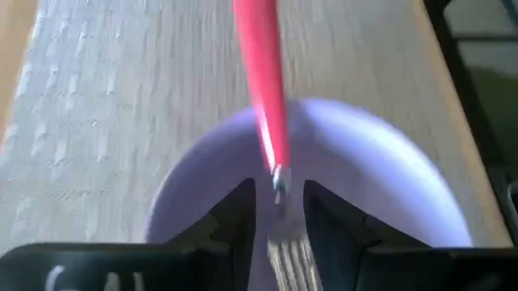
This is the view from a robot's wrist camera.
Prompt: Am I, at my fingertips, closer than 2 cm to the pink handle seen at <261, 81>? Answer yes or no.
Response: no

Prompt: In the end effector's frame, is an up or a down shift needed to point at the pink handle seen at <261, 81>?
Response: up

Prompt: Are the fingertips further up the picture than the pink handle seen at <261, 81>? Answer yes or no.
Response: no

